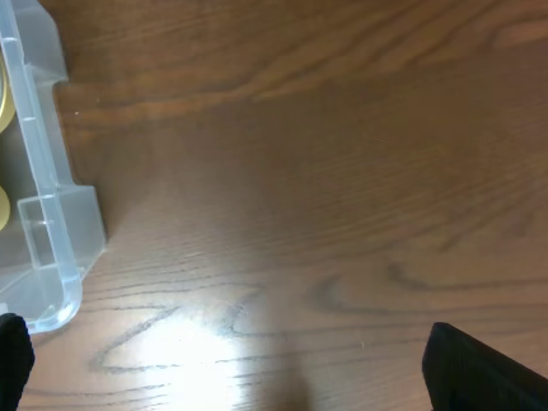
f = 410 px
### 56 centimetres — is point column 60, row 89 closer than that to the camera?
yep

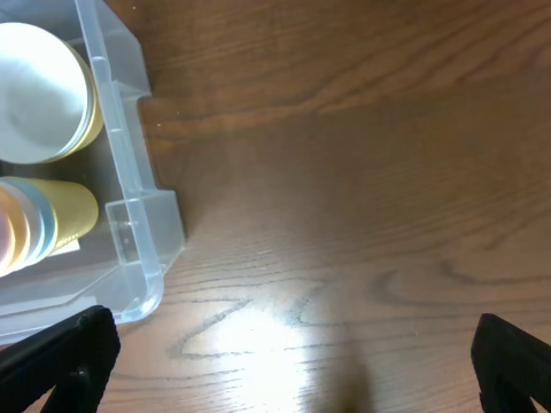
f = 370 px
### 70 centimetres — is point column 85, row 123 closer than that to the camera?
yep

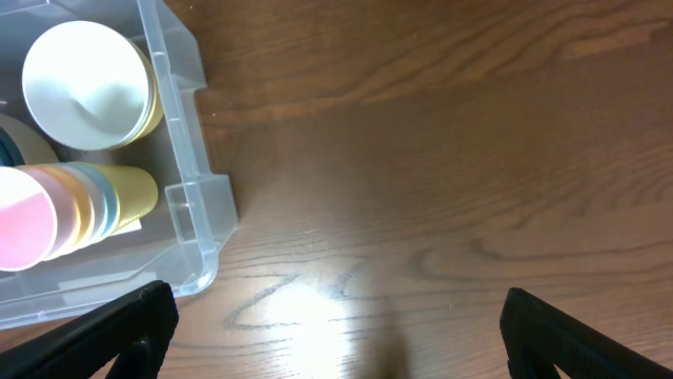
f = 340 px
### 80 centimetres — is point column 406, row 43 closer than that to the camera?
yep

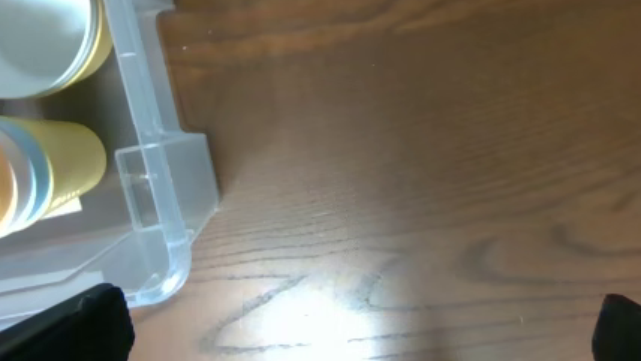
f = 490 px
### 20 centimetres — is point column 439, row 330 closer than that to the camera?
nope

